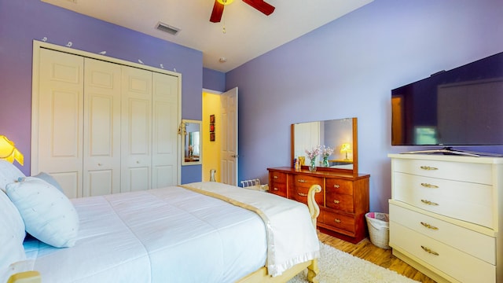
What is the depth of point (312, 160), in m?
3.051
